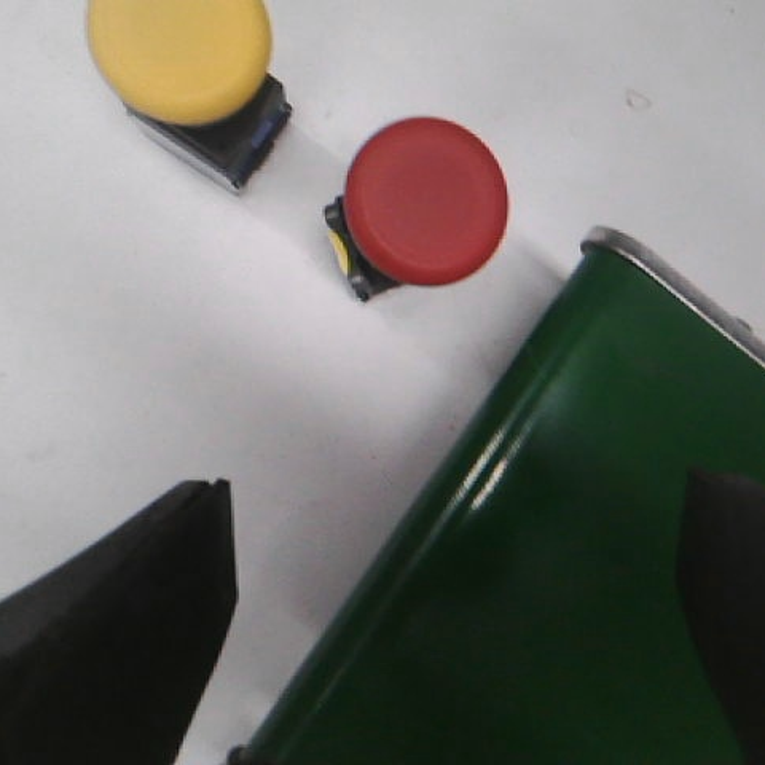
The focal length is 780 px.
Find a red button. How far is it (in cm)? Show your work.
Location: (426, 201)
Opposite edges: (395, 121), (437, 286)
Apparent span = √((437 − 395)² + (286 − 121)²) = 170 px
True span ≈ 3.9 cm
Depth = focal length × true span ÷ apparent span = 780 × 3.9 ÷ 170 = 17.9 cm
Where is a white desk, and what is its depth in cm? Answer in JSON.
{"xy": [139, 367], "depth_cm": 23.8}
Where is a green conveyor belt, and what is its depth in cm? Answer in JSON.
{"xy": [584, 558], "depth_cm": 19.0}
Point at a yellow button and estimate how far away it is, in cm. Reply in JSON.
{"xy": [179, 54], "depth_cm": 17.0}
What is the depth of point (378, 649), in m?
0.180
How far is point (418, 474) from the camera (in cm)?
25.3
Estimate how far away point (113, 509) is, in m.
0.236
